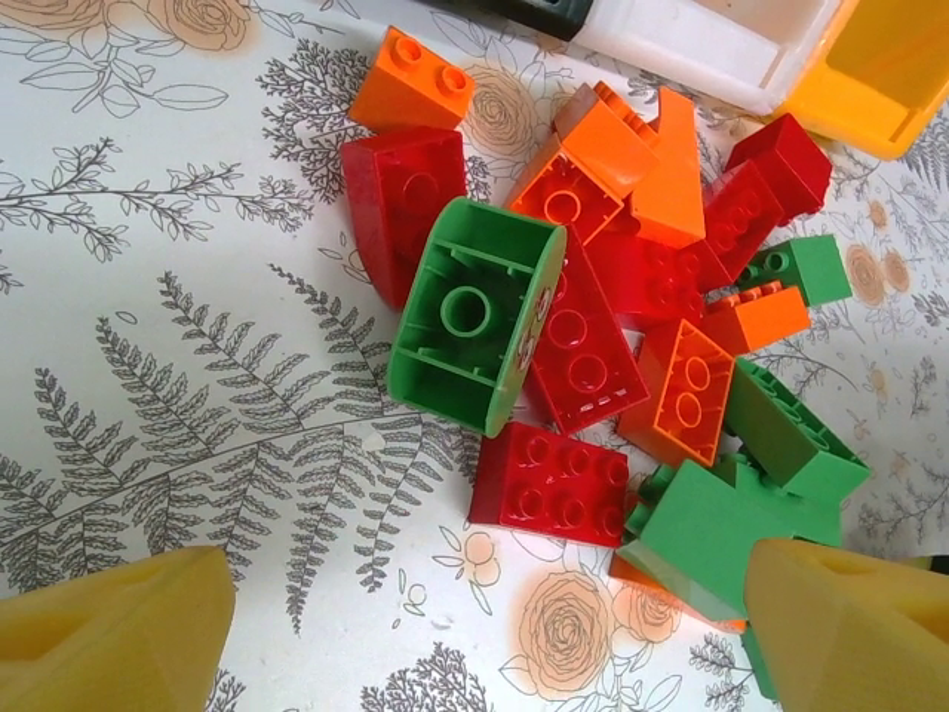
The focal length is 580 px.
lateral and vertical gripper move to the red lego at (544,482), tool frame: right 1.8 cm and down 4.2 cm
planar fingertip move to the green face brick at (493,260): right 0.1 cm and up 2.9 cm
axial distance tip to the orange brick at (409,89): 12.5 cm
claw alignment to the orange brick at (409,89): left 2.4 cm and up 6.9 cm
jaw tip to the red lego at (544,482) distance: 8.8 cm
